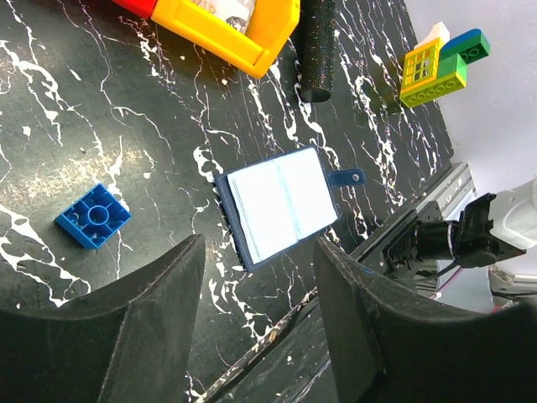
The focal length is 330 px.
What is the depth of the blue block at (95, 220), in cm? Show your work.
True size ≈ 3.2 cm
Edge pixels: (77, 200), (110, 236)
Size in the image = √((110 − 77)² + (236 − 200)²) = 49 px
Distance = focal length × true size / size in the image = 330 × 3.2 / 49 = 21.6 cm
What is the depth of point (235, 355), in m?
0.317
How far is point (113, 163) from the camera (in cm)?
27.0
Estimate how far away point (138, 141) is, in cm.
28.5
